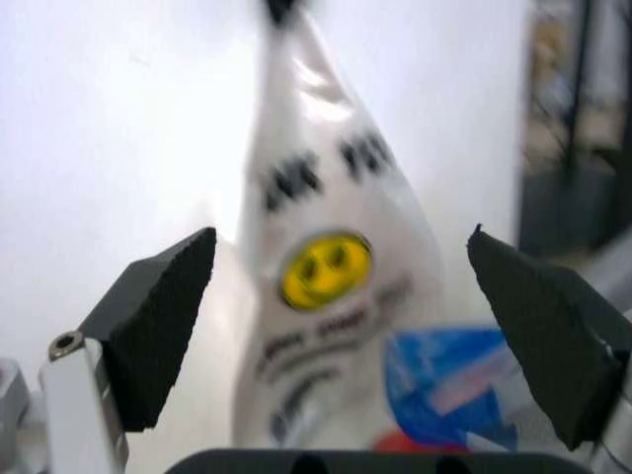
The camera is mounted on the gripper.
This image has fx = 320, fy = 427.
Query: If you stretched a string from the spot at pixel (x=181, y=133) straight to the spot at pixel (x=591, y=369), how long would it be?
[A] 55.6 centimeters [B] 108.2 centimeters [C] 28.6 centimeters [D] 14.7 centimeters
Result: C
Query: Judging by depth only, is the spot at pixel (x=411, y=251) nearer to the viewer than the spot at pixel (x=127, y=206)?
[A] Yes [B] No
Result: B
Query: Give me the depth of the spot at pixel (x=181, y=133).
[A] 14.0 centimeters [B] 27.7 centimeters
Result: B
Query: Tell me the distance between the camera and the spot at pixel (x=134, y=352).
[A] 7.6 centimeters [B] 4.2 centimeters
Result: A
